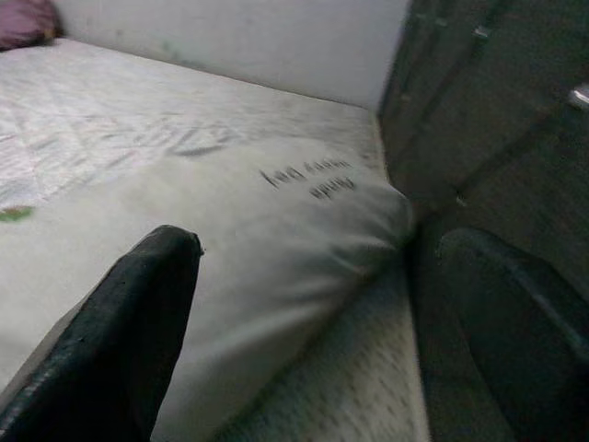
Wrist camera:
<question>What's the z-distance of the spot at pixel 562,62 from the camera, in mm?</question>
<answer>Approx. 325 millimetres</answer>
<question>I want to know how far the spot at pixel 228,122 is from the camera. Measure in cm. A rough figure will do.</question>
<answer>Approx. 101 centimetres</answer>
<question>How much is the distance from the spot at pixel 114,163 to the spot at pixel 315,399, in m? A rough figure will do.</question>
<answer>Approx. 0.58 metres</answer>
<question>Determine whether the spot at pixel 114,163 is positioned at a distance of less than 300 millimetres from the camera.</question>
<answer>No</answer>
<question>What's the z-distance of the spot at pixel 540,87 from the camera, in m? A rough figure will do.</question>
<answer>Approx. 0.35 metres</answer>
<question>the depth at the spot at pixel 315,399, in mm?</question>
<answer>Approx. 388 millimetres</answer>
